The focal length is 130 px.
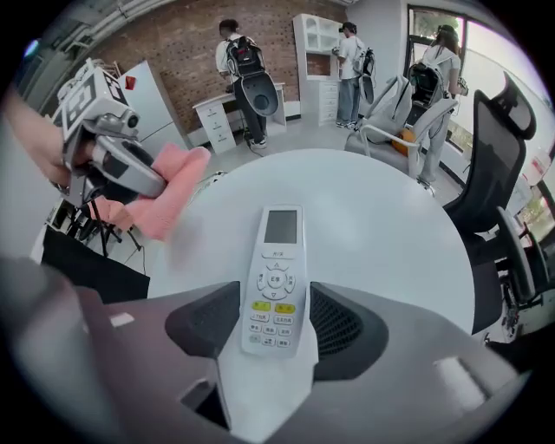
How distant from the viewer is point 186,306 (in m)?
0.050

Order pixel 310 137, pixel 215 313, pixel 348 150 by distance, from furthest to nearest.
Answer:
1. pixel 310 137
2. pixel 348 150
3. pixel 215 313

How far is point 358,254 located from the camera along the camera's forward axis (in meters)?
0.127

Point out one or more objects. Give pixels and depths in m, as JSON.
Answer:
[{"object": "remote", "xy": [275, 259], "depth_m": 0.124}]

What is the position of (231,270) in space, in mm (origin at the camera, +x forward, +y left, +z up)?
(139, 51, -59)

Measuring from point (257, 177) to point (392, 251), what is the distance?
222mm

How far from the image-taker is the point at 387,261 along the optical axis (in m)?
0.116

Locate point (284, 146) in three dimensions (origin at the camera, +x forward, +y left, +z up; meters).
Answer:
(1.631, -0.096, 0.989)

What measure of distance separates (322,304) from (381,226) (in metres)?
0.131

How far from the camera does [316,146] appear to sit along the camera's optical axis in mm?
1521

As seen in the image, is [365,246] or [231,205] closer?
[365,246]

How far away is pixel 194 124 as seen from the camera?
65.33 inches

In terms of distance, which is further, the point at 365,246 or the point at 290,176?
the point at 290,176

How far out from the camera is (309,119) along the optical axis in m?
2.057

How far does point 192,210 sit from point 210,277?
123 mm

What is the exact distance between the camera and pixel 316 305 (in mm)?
77

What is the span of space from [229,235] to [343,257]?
0.140 meters

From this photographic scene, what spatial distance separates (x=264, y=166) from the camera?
0.762 feet
